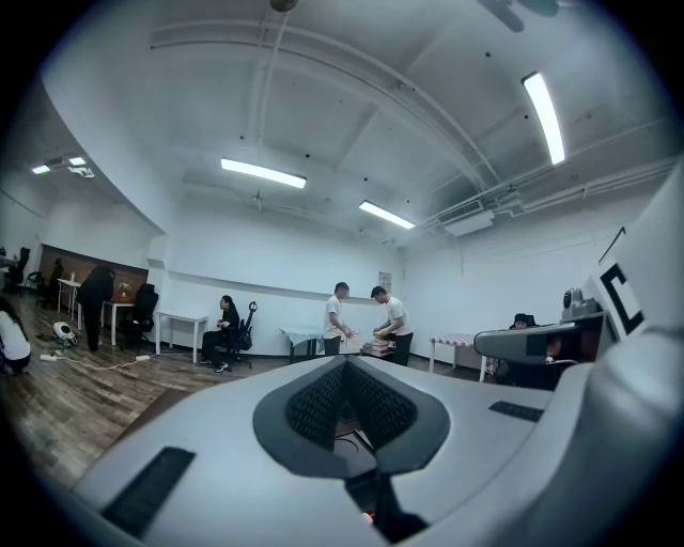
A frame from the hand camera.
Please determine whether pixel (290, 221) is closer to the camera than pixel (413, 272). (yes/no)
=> yes
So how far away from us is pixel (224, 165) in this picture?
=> approx. 1.70m
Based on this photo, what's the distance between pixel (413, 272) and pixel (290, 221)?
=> approx. 3.66m
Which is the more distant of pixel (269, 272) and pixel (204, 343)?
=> pixel (269, 272)
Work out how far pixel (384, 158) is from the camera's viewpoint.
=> approx. 2.32m
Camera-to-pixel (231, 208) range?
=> approx. 3.02m
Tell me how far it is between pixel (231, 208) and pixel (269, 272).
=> approx. 1.72m
